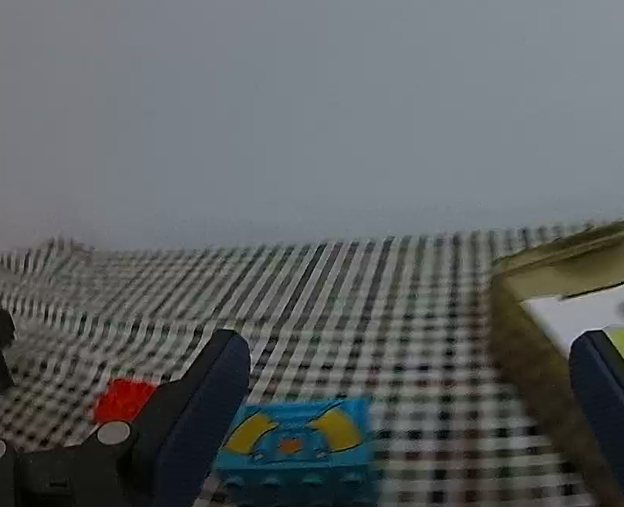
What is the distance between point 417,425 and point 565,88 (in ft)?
0.921

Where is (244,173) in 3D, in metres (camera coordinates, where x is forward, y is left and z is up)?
(0.433, 0.063, 0.072)

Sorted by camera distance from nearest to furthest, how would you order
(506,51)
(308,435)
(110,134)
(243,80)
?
(308,435)
(506,51)
(243,80)
(110,134)

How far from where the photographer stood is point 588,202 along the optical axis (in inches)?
14.11

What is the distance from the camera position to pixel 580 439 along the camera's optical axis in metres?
0.166

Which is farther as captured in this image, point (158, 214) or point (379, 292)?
point (158, 214)

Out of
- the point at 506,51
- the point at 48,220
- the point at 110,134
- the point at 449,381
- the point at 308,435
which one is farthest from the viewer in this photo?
the point at 48,220

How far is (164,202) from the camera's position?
473mm

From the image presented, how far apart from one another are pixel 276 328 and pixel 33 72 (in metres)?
0.407

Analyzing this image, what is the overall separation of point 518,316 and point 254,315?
0.190 m

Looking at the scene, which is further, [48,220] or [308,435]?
[48,220]

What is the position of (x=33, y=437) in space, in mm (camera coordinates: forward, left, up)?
(251, 183, -119)

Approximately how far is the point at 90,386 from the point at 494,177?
35.2 centimetres

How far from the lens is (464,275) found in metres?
0.337

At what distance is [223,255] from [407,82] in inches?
9.01

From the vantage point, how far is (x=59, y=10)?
406 millimetres

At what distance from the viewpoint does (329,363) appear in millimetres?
279

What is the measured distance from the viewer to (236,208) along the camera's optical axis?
0.452m

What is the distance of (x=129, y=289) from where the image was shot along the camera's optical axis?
1.352 ft

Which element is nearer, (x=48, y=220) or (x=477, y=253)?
(x=477, y=253)

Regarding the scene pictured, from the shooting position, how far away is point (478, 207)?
1.275 ft

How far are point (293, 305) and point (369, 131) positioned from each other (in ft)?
0.514

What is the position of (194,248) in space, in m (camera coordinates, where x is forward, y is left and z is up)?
(0.484, 0.122, 0.004)
